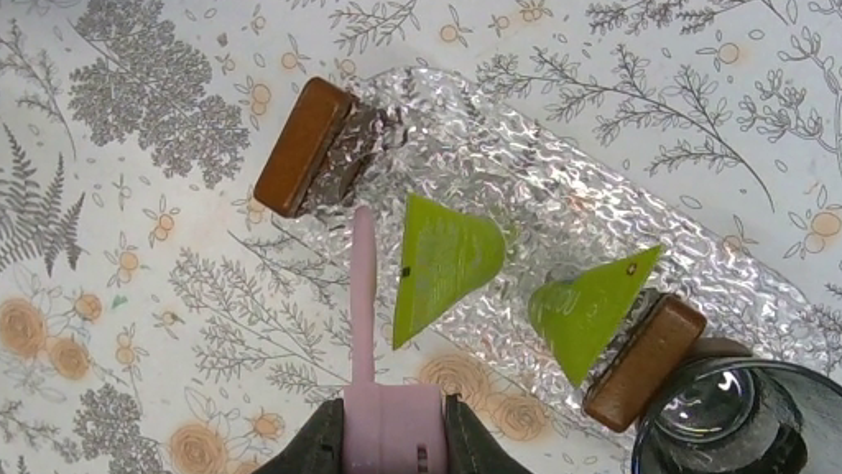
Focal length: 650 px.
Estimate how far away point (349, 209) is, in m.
0.353
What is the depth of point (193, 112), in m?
0.370
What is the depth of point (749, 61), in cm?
30.1
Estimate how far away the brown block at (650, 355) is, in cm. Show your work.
Actual size ≈ 5.8 cm
Edges: (601, 422), (688, 307)
Apparent size = √((688 - 601)² + (422 - 307)²) = 144 px
Distance from the camera = focal length × actual size / apparent size = 650 × 5.8 / 144 = 26.2 cm
